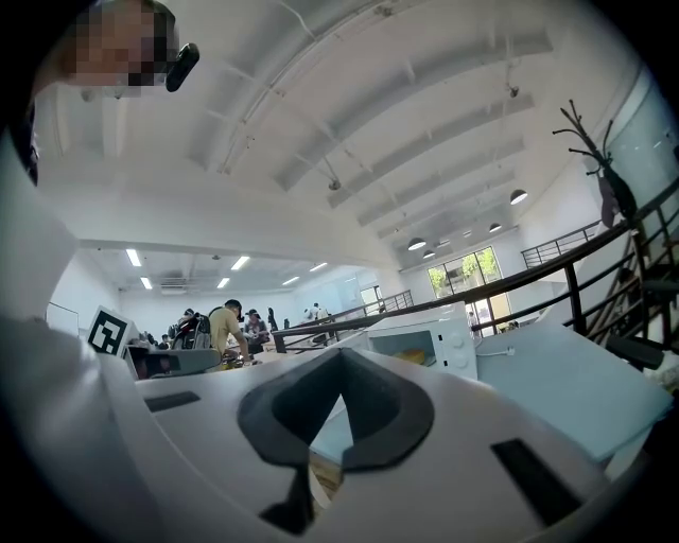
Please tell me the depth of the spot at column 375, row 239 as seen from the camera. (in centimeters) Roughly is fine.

about 561 cm

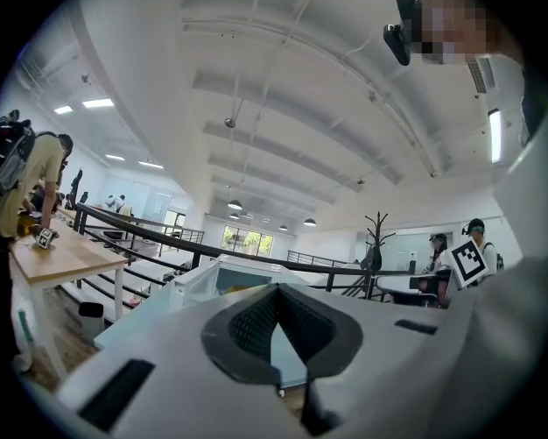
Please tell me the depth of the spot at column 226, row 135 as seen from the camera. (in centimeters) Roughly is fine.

about 312 cm

